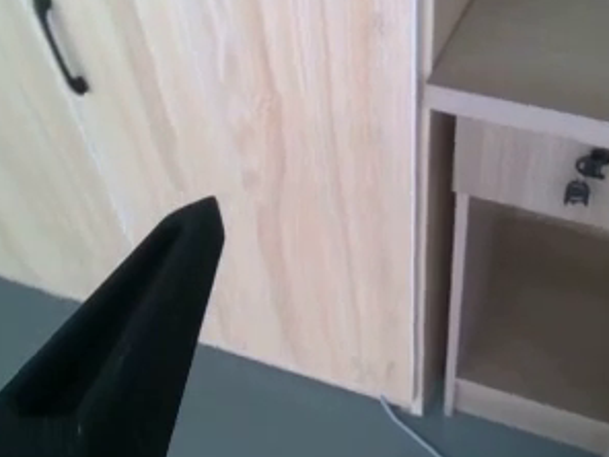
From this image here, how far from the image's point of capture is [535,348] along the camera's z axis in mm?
957

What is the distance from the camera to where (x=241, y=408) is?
1.080m

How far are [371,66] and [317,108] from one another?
0.077m

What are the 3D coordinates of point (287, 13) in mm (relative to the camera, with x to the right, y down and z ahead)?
(-13, -182, 590)

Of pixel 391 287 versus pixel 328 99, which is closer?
pixel 328 99

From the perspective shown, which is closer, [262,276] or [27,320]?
[262,276]

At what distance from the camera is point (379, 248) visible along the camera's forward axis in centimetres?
75.4

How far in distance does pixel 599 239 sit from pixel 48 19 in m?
0.838

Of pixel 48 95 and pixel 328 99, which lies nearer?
pixel 328 99

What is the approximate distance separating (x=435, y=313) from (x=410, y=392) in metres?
0.156

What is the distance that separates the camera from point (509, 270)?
1.048 meters

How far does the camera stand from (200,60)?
0.670 metres

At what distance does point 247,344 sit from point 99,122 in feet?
1.300

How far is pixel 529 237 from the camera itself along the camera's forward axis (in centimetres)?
108.1

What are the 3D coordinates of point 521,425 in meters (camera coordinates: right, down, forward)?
(0.323, 0.295, 0.972)

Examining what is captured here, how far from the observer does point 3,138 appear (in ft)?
2.993

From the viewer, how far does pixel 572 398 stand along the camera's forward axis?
35.59 inches

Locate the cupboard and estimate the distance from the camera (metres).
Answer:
(229, 108), 0.696 metres
